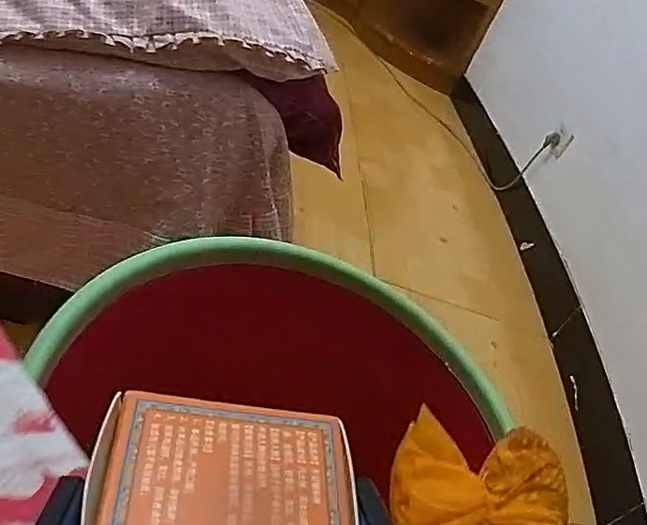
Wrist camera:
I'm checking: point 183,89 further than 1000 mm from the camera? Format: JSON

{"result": false}

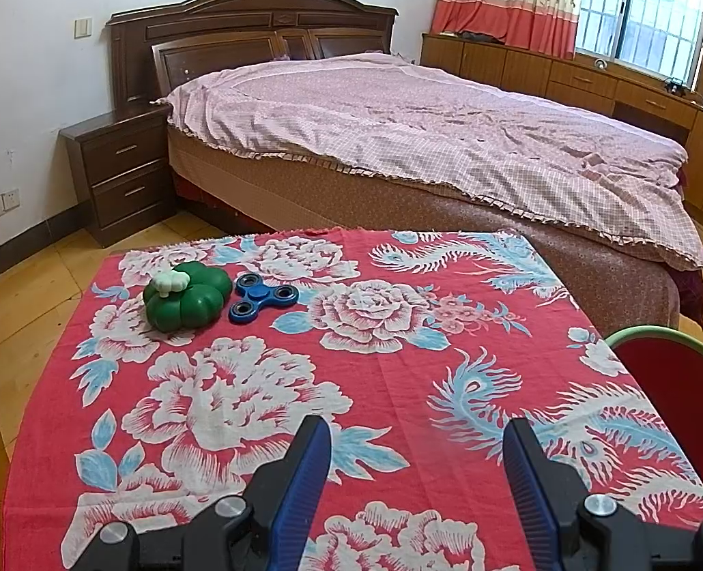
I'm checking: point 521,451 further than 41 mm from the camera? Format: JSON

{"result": true}

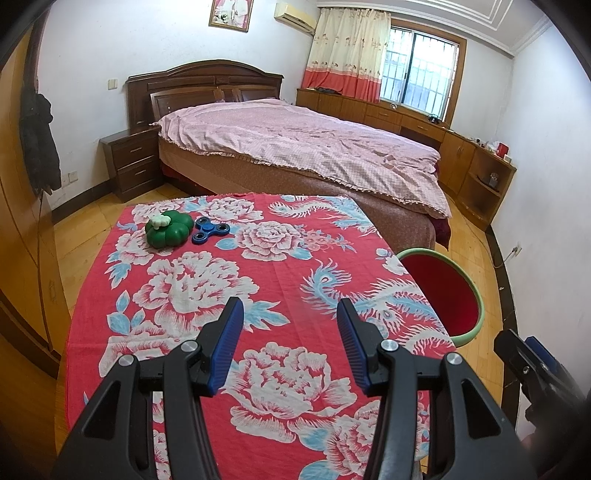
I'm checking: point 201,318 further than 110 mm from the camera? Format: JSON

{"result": true}

